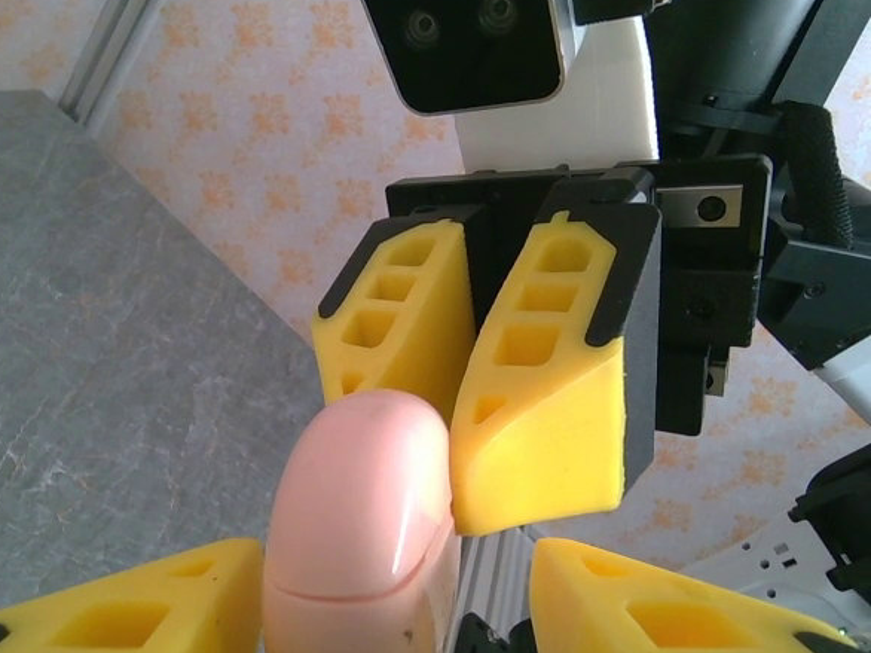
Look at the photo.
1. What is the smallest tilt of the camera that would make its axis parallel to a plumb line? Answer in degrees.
66
